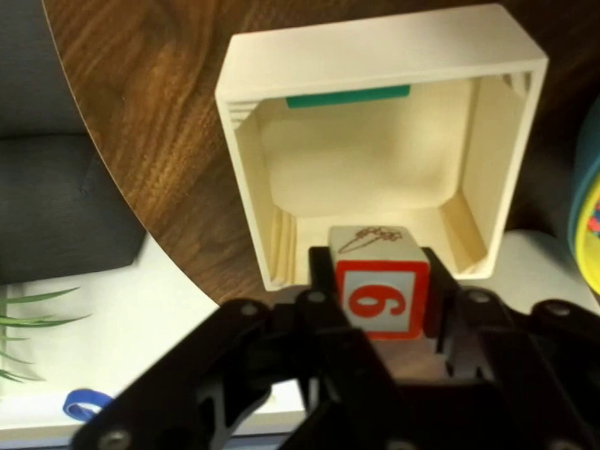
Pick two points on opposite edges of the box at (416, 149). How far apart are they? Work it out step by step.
Physical size: about 13.3 cm
Opposite edges: (234, 171), (528, 136)
Size in the image = sqrt((528 - 234)^2 + (171 - 136)^2) = 296 px
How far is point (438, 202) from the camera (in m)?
0.31
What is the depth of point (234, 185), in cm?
30.5
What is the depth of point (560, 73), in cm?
24.6
